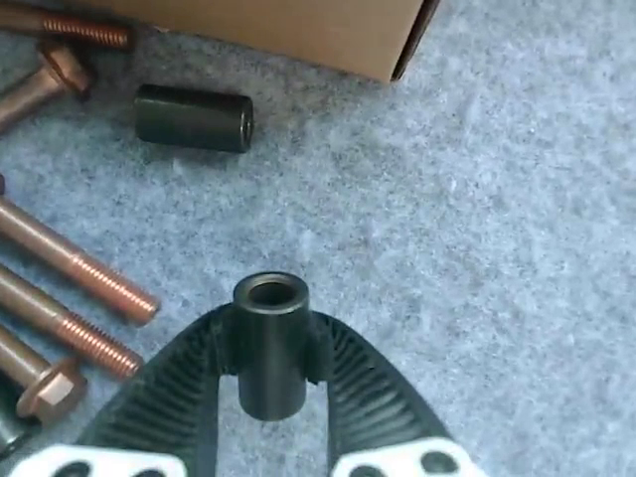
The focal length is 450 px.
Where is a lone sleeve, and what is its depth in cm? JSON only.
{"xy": [194, 118], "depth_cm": 13.8}
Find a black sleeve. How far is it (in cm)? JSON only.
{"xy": [269, 359], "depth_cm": 10.8}
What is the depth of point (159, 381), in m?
0.093
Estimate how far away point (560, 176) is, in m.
0.153
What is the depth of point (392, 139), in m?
0.152
